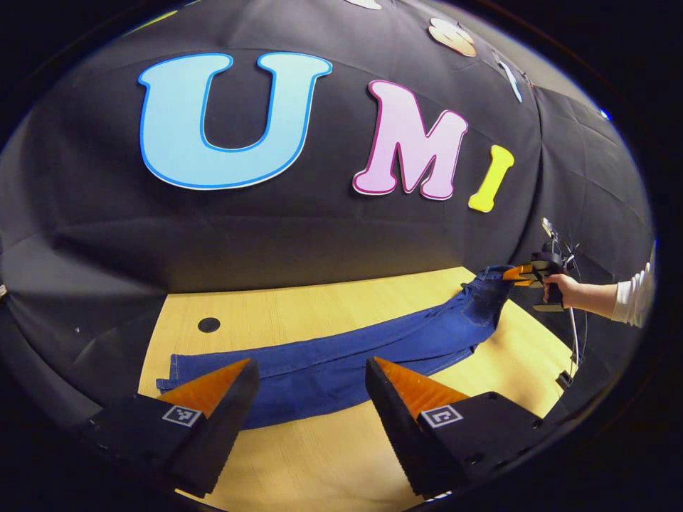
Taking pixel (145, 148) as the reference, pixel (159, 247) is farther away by 129 mm.
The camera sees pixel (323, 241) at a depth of 490 mm.
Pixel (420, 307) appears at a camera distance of 594 mm.
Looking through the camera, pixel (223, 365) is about 341 mm away.
